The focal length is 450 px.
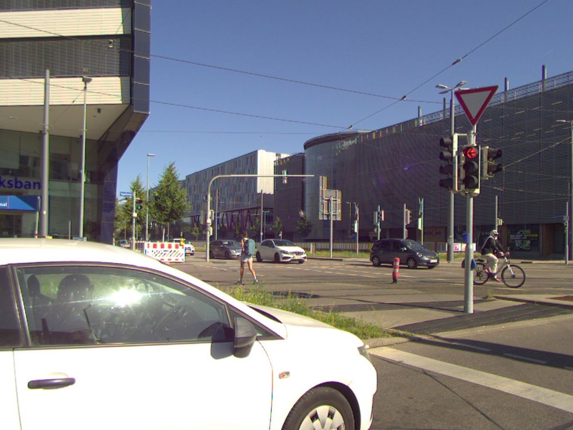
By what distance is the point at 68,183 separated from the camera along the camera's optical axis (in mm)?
31755

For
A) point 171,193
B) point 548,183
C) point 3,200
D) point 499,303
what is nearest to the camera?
point 499,303

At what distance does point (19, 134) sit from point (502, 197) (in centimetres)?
6375

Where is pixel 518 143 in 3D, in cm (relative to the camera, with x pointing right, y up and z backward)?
(3409, 998, -7067)

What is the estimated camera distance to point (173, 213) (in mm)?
35572

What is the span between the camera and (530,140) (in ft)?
218

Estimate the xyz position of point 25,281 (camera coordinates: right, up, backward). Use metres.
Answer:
(-1.30, -0.32, -2.14)

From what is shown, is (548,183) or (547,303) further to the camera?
(548,183)

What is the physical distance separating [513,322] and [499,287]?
597cm

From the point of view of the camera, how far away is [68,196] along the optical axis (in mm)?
31654

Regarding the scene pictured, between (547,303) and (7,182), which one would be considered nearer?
(547,303)

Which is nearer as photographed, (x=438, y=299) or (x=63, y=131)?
(x=438, y=299)

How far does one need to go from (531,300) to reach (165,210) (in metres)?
29.1

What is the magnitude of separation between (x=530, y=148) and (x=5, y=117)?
2535 inches

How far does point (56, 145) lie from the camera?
3171 centimetres

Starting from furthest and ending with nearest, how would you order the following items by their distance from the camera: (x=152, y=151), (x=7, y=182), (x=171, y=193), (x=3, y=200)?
(x=152, y=151)
(x=171, y=193)
(x=7, y=182)
(x=3, y=200)

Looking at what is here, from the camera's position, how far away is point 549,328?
24.6 ft

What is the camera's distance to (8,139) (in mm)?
29974

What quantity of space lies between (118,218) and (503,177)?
179 ft

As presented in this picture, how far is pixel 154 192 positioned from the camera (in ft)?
115

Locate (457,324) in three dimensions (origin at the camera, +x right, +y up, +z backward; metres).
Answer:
(2.79, -1.75, -7.66)

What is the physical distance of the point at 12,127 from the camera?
2995cm

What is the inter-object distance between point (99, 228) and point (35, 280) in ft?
103
